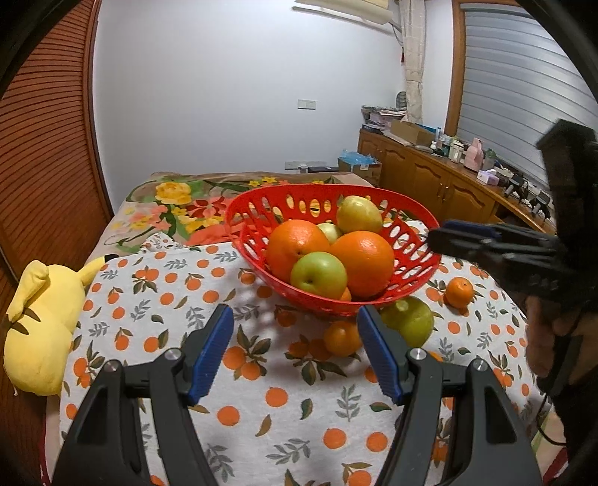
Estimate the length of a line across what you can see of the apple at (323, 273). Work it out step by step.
Real size ~ 5.0 cm
Endpoints: (294, 265), (347, 281)
Size in the image = sqrt((347 - 294)**2 + (281 - 265)**2) = 55 px
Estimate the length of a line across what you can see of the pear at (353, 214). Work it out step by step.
Real size ~ 6.1 cm
Endpoints: (336, 215), (381, 213)
Size in the image = sqrt((381 - 336)**2 + (215 - 213)**2) = 45 px
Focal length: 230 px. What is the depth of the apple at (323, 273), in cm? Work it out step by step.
Depth = focal length * real size / size in the image = 230 * 5.0 / 55 = 20.9 cm
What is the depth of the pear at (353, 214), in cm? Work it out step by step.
Depth = focal length * real size / size in the image = 230 * 6.1 / 45 = 31.2 cm
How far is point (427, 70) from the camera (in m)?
1.400
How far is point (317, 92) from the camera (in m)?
1.756
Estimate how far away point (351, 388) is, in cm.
18.8
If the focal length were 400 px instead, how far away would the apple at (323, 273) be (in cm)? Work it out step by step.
Depth = focal length * real size / size in the image = 400 * 5.0 / 55 = 36.4 cm
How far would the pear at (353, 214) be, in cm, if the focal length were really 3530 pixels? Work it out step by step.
Depth = focal length * real size / size in the image = 3530 * 6.1 / 45 = 478.5 cm
